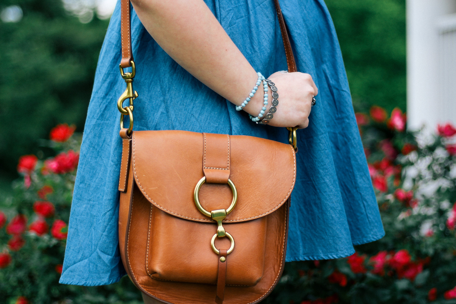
the bag flap @ [184, 170] / the light blue beaded bracelet @ [264, 102] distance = 15.5 cm
pixel [306, 144] observed depth = 93.0 cm
viewer distance to the silver medallion bracelet @ [274, 103] = 81.5 cm
estimated depth of the brass swivel clasp @ [127, 96] = 77.8 cm
distance camera to the light blue beaded bracelet @ [264, 102] = 81.4 cm
the bag flap depth = 77.1 cm
nearer item, pixel [310, 177] vs pixel [162, 181] = pixel [162, 181]
line length the silver medallion bracelet @ [274, 103] to the brass swivel clasp @ [127, 96] = 21.1 cm
